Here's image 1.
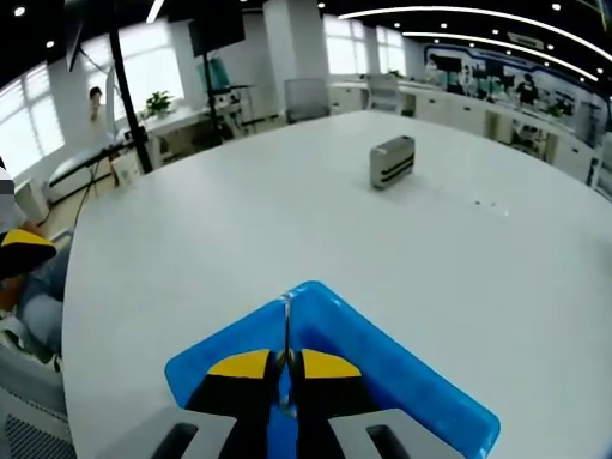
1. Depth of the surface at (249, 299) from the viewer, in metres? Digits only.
0.232
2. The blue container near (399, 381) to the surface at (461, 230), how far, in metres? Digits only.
0.242
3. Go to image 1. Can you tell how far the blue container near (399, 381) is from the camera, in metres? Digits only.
0.129
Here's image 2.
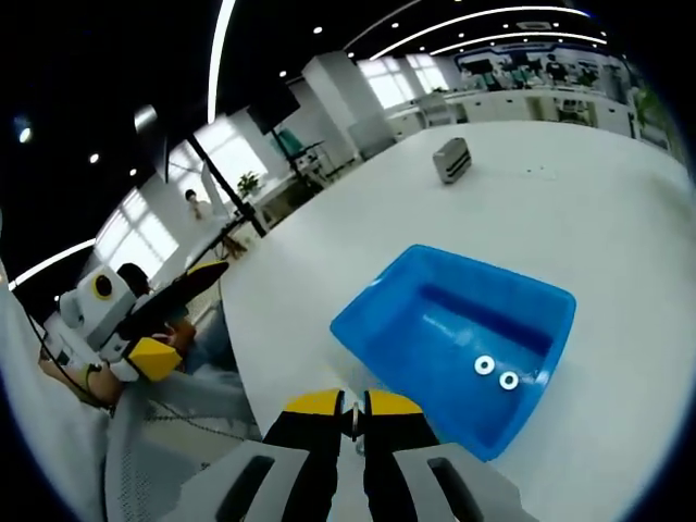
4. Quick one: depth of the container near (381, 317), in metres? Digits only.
0.222
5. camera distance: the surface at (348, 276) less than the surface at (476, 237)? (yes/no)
No.
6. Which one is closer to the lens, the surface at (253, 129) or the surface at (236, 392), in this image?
surface at (236, 392)
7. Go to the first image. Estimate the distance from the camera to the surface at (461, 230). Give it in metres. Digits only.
0.295
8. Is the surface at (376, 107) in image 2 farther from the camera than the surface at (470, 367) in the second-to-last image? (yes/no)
Yes.
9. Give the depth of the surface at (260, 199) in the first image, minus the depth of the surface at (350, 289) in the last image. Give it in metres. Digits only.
0.087
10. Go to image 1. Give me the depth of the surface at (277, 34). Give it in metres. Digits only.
3.097
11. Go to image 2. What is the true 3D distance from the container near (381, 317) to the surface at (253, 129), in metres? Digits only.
4.534
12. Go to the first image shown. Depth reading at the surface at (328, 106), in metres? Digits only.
2.503
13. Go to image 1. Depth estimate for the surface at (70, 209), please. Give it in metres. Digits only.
2.258
